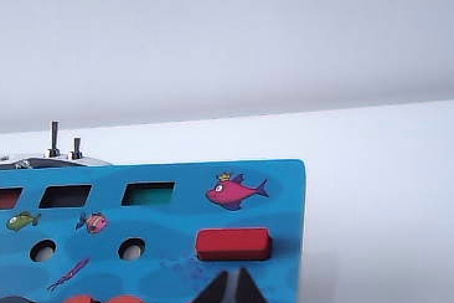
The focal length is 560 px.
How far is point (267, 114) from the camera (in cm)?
58.9
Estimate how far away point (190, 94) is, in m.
0.586
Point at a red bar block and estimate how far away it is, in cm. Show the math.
Pixel: (232, 245)
Opposite edges: (195, 244), (271, 244)
Apparent size = 271 − 195 = 76 px
Real size ≈ 3.3 cm
Distance = focal length × real size ÷ apparent size = 560 × 3.3 ÷ 76 = 24.3 cm
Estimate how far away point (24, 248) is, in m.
0.270
